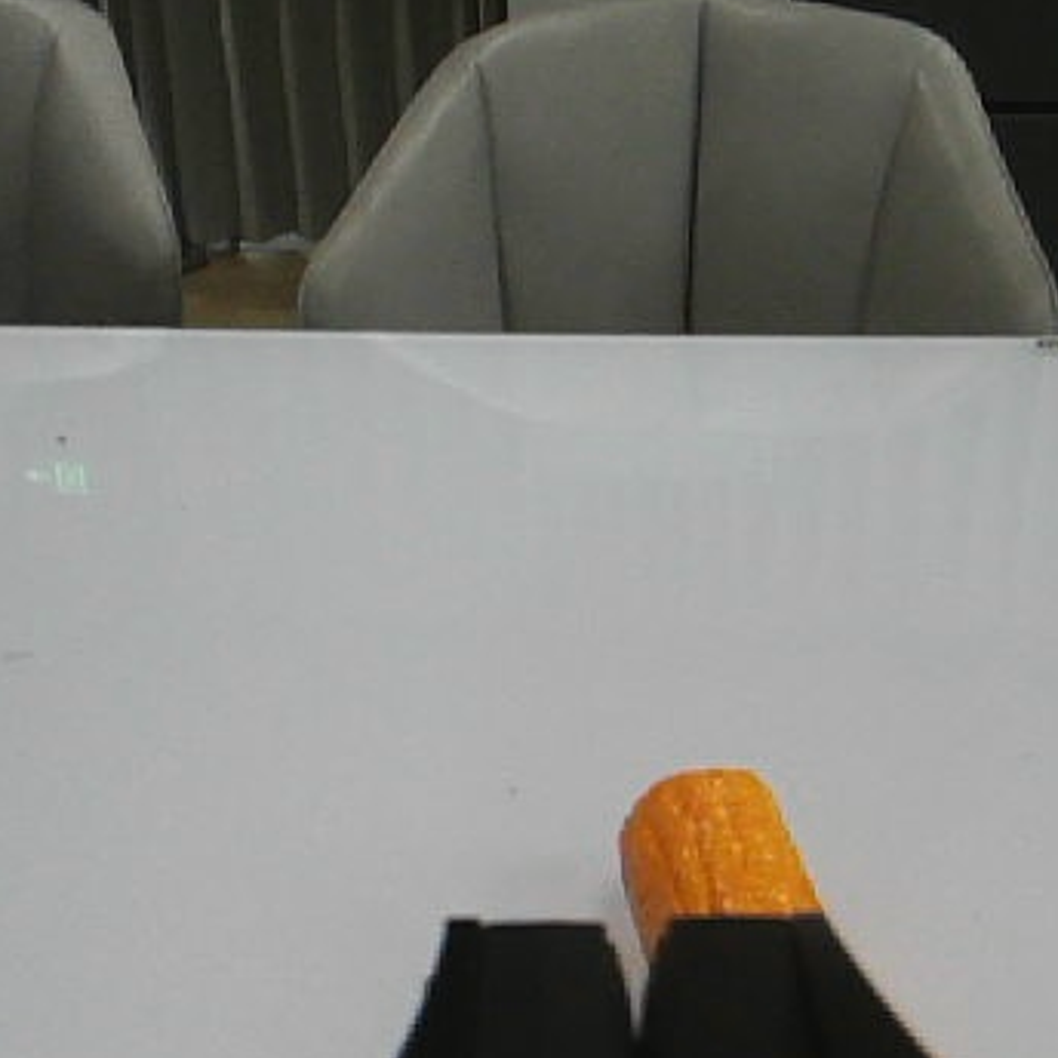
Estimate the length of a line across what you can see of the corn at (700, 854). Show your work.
Physical size ≈ 4.3 cm
Endpoints: (625, 874), (789, 831)
Apparent size = √((789 − 625)² + (874 − 831)²) = 170 px
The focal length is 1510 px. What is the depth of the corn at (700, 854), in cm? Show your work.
Depth = focal length × physical size ÷ apparent size = 1510 × 4.3 ÷ 170 = 38.2 cm
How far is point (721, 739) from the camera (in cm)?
48.7
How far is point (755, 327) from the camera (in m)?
1.01
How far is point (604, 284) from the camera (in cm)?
101.4
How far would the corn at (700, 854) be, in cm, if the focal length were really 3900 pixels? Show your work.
Depth = focal length × physical size ÷ apparent size = 3900 × 4.3 ÷ 170 = 98.6 cm
